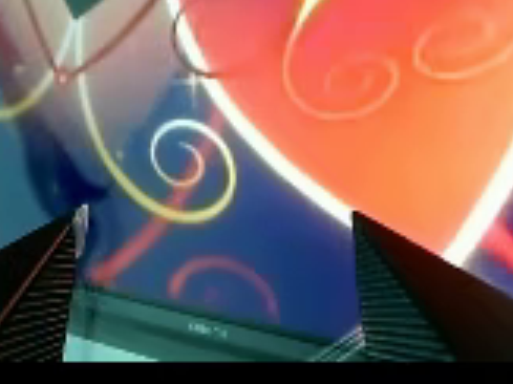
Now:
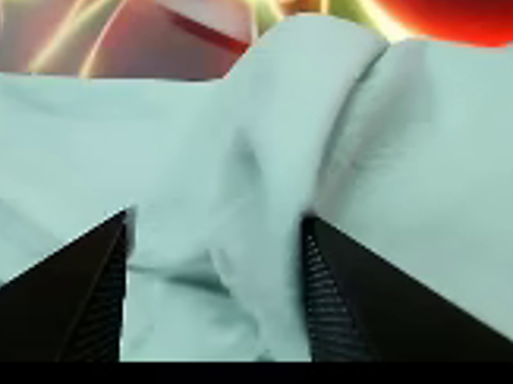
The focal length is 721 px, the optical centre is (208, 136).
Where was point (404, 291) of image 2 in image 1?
on the gripper
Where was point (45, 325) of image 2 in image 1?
on the gripper
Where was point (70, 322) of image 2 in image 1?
on the gripper
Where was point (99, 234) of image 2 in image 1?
on the gripper
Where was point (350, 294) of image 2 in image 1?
on the gripper
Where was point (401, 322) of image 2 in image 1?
on the gripper
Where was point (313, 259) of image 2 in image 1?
on the gripper
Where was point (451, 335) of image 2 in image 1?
on the gripper
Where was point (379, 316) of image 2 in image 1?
on the gripper
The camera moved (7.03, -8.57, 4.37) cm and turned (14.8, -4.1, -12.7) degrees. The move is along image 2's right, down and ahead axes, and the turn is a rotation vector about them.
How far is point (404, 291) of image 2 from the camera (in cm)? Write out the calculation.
In image 1: it moves with the camera, so can't triangulate
Depth ≈ 14.8 cm
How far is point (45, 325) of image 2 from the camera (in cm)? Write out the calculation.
In image 1: it moves with the camera, so can't triangulate
Depth ≈ 13.6 cm
